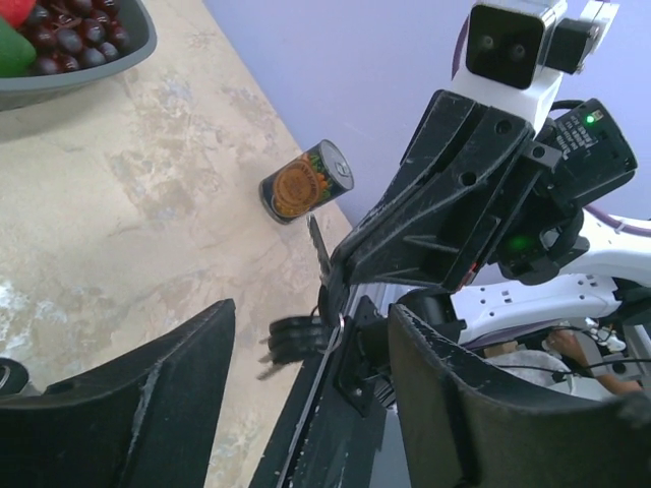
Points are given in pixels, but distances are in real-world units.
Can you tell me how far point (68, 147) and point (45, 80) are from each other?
0.251 feet

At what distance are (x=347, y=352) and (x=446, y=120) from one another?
1.245 feet

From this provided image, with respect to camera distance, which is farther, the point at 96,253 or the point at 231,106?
the point at 231,106

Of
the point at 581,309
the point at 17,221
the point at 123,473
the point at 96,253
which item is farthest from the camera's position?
the point at 581,309

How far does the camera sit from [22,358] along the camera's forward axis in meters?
0.24

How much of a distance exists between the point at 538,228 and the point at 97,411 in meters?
0.32

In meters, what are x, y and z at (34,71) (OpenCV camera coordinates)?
(-0.232, -0.137, 0.305)

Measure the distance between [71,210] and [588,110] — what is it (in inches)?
14.99

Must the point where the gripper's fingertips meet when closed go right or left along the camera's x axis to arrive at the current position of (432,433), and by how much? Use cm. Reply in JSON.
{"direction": "right", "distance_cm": 3.1}

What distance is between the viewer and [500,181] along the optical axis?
20.8 centimetres

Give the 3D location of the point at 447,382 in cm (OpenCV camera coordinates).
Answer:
(2.3, 2.7, 7.9)

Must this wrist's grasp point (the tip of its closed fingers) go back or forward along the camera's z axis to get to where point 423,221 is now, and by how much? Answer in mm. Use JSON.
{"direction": "forward", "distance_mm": 48}

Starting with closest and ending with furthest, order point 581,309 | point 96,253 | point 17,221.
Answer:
point 17,221
point 96,253
point 581,309

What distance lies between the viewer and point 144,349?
0.10 m

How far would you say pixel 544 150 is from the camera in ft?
0.68

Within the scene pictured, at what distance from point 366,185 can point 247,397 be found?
491 millimetres

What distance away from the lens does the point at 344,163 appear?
21.61 inches

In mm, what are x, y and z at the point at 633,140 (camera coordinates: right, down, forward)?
(483, -171, 629)

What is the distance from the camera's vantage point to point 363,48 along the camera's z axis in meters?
0.66

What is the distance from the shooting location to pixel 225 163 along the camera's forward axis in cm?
50.5

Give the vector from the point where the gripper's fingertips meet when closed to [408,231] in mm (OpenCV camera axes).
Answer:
(45, -32, 43)

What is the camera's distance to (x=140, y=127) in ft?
1.34

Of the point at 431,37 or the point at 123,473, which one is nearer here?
the point at 123,473

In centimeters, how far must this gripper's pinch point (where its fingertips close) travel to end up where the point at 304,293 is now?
38.6

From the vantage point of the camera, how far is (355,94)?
2.280 ft

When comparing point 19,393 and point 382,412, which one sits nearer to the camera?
point 19,393
